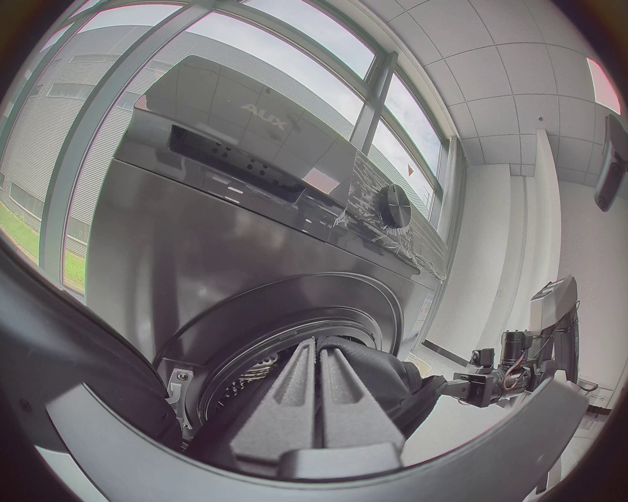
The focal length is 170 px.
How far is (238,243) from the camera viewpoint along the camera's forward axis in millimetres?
134

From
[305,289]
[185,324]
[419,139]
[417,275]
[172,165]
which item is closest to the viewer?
[172,165]

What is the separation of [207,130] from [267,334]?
0.195 meters

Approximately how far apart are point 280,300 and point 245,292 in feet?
0.131

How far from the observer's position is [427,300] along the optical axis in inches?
13.57

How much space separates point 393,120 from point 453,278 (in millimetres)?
1946

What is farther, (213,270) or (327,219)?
(327,219)

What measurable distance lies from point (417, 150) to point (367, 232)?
1.838 m

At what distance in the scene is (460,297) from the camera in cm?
164.7

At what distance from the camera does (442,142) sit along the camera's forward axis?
174.6 centimetres

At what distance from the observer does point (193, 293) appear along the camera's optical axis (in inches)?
4.82

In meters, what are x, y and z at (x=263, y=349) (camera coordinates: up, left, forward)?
(-0.108, 0.055, 0.165)

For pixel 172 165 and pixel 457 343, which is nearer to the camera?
pixel 172 165

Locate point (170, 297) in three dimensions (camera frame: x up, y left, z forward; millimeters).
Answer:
(-40, 120, 113)

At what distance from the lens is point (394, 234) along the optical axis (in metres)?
0.217

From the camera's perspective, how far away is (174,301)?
11.5 centimetres

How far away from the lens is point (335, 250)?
181mm

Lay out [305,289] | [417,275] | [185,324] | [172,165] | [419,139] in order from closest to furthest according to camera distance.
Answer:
[172,165] → [185,324] → [305,289] → [417,275] → [419,139]

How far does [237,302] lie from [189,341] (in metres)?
0.064

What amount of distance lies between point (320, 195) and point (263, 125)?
8.0cm

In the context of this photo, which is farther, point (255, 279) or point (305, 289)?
point (305, 289)

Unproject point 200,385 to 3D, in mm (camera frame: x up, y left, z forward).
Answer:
(-153, 129, 136)

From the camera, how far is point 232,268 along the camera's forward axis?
13.5cm
